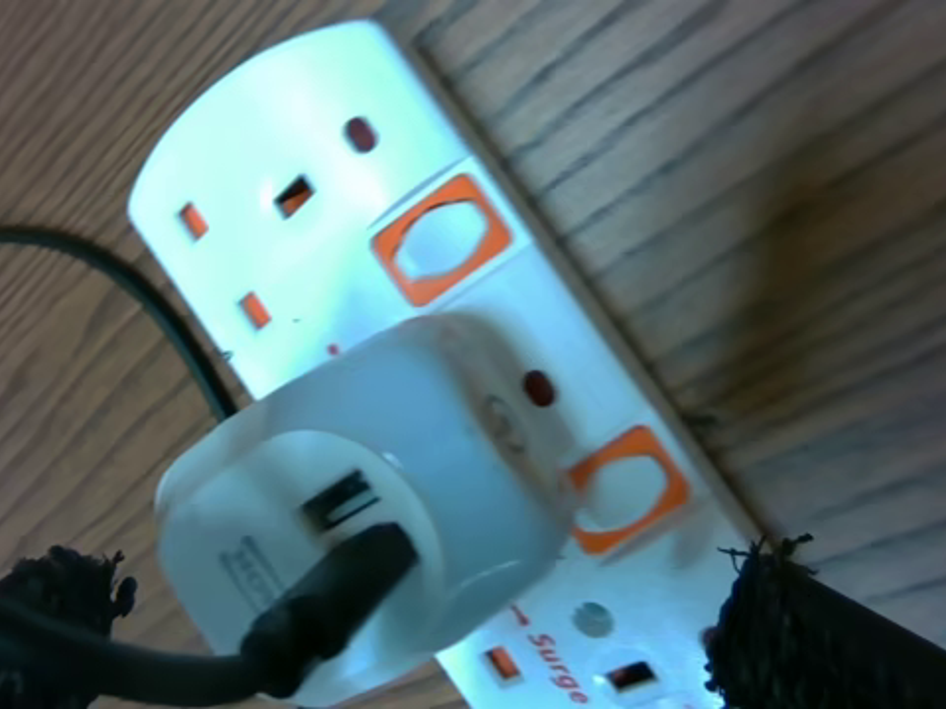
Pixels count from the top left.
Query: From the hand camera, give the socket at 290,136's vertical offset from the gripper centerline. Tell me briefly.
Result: Looks like 0.058 m up.
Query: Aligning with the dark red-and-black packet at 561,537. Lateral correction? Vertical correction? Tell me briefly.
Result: I don't see any dark red-and-black packet in this image.
